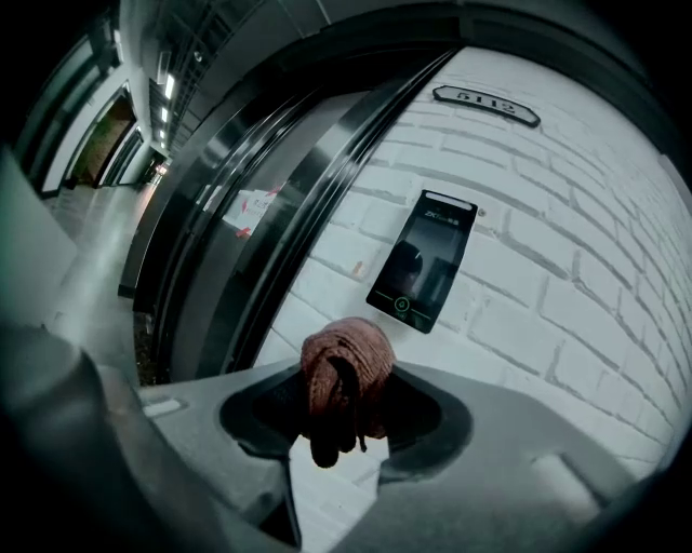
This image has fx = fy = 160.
Next: the surface at [235, 355] or the bunched reddish-brown cloth at [346, 379], which is closer to the camera?
1: the bunched reddish-brown cloth at [346, 379]
2: the surface at [235, 355]
1
What is the distance between the camera and the surface at [463, 171]?
1: 1125 mm
2: 621 mm
3: 343 mm
4: 190 mm
4
Quick one: depth of the surface at [407, 368]?
1: 79 mm
2: 162 mm
1
How far into the scene is the surface at [409, 144], counting from the camera?
1: 233 mm
2: 88 mm
3: 143 mm
1
How far do you reckon the surface at [356, 226] is from the surface at [463, 171]?
1: 262 mm
2: 185 mm
3: 524 mm
4: 371 mm
2
I'd like the distance from the camera to the surface at [233, 228].
1: 487 mm
2: 690 mm
2
